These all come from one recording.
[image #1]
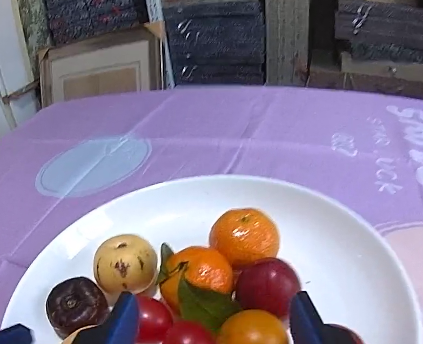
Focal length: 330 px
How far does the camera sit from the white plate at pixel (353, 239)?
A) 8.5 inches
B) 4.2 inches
A

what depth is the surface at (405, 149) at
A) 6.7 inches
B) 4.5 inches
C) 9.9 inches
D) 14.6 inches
D

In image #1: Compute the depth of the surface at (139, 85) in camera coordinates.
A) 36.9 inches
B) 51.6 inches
B

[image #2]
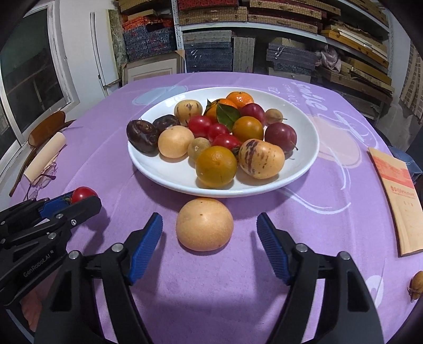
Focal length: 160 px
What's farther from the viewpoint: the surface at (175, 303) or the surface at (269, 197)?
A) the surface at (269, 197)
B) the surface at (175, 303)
A

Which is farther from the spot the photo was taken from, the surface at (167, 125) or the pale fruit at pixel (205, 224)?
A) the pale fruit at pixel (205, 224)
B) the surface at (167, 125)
B

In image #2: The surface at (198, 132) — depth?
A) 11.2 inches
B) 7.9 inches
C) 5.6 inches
B

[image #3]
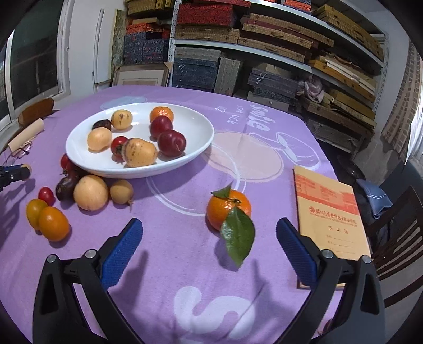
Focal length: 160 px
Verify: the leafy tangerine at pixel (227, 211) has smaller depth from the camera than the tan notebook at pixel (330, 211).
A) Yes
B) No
A

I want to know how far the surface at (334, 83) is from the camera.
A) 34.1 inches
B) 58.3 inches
A

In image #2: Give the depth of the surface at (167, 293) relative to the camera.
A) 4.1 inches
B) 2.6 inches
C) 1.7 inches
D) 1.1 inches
A

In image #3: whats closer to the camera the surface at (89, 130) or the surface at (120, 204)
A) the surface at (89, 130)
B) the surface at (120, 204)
B

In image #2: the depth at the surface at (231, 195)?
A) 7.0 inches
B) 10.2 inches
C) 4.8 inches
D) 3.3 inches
C

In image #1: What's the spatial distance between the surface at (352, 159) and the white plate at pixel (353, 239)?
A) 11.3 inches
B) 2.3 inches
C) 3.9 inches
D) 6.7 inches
D

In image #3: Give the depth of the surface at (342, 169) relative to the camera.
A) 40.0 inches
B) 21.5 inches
A

